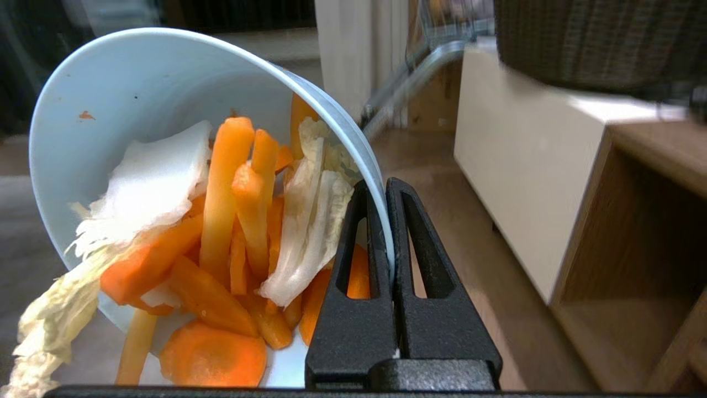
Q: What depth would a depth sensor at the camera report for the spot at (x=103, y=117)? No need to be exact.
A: about 13 cm
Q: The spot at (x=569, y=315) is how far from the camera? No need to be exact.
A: about 55 cm
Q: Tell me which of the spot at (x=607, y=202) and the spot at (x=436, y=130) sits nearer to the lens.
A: the spot at (x=607, y=202)
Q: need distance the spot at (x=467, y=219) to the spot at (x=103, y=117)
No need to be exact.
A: about 107 cm
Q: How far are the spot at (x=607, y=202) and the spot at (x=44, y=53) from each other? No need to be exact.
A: about 225 cm
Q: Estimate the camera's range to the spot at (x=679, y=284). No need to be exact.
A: about 52 cm
